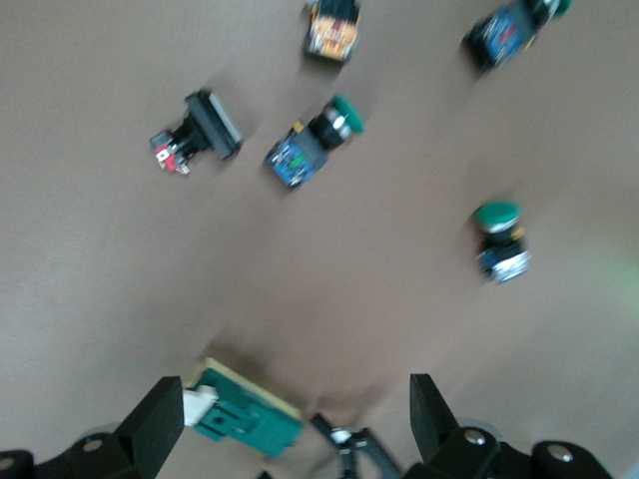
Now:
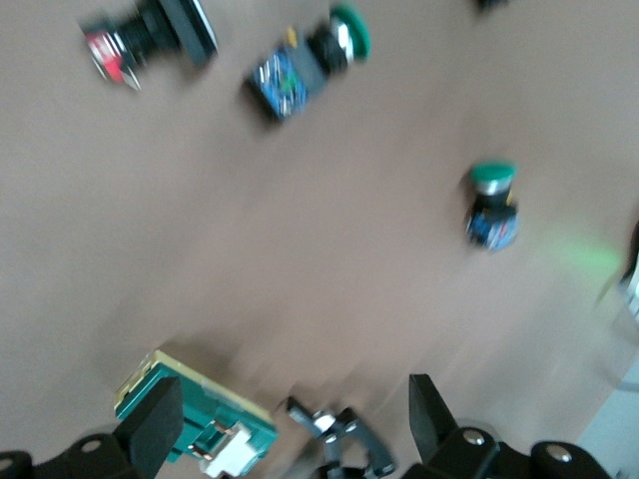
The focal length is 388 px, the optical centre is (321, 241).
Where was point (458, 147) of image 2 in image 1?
[463, 190]
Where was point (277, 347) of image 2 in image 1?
[303, 359]
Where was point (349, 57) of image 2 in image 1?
[346, 134]
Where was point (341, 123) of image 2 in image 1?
[349, 181]
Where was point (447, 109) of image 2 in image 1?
[449, 159]
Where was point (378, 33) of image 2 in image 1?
[377, 106]
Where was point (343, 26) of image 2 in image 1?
[338, 112]
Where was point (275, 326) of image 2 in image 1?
[300, 342]
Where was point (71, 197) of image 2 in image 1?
[147, 249]
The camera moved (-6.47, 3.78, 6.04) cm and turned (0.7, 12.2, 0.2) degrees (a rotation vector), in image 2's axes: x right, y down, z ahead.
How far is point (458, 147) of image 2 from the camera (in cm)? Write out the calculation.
In image 1: (463, 190)
Lens distortion: small
With the camera's turn undone = (463, 190) rotated by (-0.7, -12.2, -0.2) degrees = (375, 197)
Parallax in x = 375 - 458 = -83 px
Pixels from centre = 375 - 321 = 54 px
Depth = (focal length · move right - pixels from centre · move ahead) / parallax = (388 · (-6.47) - 54 · 6.04) / (-83) = (-2510.36 - 326.16) / (-83) = -2836.52 / (-83) = 34.2 cm
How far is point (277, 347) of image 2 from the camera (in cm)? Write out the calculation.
In image 1: (303, 359)
Lens distortion: small
With the camera's turn undone = (303, 359) rotated by (-0.7, -12.2, -0.2) degrees = (218, 368)
Parallax in x = 218 - 277 = -59 px
Pixels from centre = 218 - 321 = -103 px
Depth = (focal length · move right - pixels from centre · move ahead) / parallax = (388 · (-6.47) - (-103) · 6.04) / (-59) = (-2510.36 - (-622.12)) / (-59) = -1888.24 / (-59) = 32.0 cm
